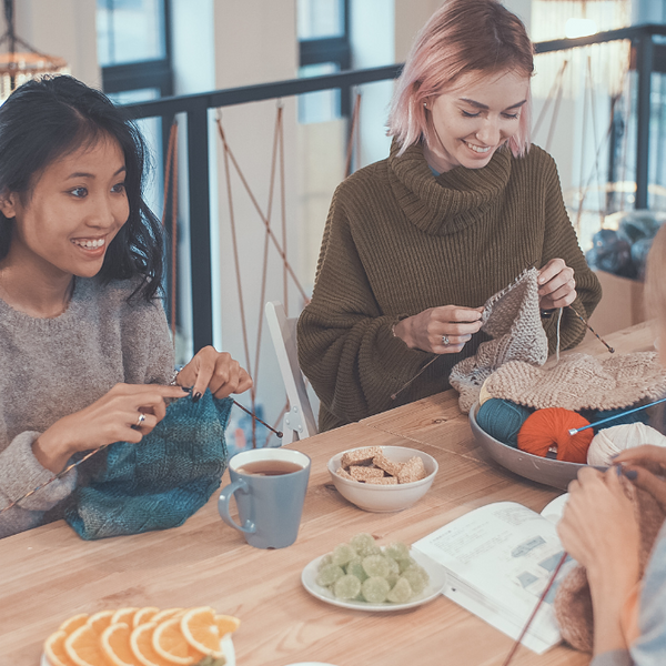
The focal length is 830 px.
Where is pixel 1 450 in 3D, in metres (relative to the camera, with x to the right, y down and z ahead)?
(-0.45, 0.16, 1.12)

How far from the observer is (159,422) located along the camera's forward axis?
1.01 meters

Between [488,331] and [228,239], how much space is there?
285cm

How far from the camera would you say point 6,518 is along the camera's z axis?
3.29ft

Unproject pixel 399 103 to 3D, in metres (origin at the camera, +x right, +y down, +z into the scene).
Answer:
(0.13, -0.44, 1.59)

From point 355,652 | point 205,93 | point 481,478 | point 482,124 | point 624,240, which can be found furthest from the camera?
point 624,240

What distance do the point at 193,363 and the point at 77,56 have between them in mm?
2680

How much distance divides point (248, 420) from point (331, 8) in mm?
2343

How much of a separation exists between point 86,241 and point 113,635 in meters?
0.59

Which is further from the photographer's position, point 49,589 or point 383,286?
point 383,286

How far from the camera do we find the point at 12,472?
3.12 feet

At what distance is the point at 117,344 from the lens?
127 centimetres

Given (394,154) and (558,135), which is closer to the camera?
(394,154)

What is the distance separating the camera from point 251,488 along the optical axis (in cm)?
86

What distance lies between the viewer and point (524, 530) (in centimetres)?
89

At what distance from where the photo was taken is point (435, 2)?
4582 millimetres

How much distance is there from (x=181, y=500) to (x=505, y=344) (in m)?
0.59

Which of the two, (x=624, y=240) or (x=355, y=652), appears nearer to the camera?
(x=355, y=652)

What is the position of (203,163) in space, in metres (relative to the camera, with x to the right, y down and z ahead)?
(-0.31, -0.40, 1.98)

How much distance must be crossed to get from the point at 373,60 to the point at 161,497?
4137mm

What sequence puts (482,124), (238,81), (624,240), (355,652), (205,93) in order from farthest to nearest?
(238,81) → (624,240) → (205,93) → (482,124) → (355,652)

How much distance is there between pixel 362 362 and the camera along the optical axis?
58.9 inches

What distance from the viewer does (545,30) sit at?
188 inches
